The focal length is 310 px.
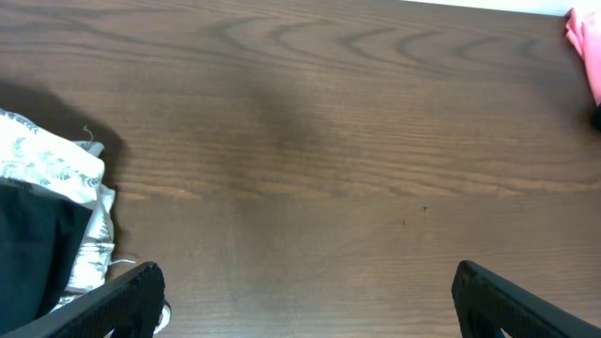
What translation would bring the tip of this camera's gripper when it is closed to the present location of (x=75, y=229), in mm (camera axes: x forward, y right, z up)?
(178, -205, -21)

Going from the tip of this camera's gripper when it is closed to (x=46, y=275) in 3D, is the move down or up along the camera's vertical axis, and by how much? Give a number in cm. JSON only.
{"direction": "down", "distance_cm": 5.3}

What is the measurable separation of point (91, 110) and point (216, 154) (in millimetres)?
167

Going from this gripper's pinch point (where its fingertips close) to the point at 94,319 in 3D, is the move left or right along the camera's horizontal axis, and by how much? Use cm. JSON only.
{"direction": "left", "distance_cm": 4.4}

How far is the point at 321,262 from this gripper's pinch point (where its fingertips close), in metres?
0.283

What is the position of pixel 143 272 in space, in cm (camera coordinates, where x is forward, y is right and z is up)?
(8.5, -4.5, -2.9)

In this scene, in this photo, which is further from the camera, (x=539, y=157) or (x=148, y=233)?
(x=539, y=157)

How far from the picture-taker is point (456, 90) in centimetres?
48.5

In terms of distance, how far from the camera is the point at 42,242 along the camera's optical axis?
24.6 centimetres

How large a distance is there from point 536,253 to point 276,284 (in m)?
0.357

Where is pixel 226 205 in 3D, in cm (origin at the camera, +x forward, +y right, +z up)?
(37.1, -9.2, -4.3)

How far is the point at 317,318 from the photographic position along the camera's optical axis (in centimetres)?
34.5

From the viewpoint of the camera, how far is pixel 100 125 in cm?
37.7

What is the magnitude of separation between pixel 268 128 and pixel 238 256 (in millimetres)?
170

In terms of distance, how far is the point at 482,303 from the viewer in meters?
0.080

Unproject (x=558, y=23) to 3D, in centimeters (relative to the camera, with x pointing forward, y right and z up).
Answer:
(57.7, 48.8, 28.0)

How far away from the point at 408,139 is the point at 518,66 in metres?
0.273

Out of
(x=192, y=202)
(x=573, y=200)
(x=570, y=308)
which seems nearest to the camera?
(x=192, y=202)

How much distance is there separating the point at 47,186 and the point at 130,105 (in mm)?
152

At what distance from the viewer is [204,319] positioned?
0.327m

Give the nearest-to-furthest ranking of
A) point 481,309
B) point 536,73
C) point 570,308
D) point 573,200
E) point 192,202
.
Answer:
point 481,309
point 192,202
point 570,308
point 573,200
point 536,73

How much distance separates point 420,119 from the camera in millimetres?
455

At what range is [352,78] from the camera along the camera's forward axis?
0.460m

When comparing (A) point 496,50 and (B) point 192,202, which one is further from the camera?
(A) point 496,50

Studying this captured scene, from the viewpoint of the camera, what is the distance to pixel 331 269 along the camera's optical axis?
365mm

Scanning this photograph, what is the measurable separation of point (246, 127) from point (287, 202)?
0.115m
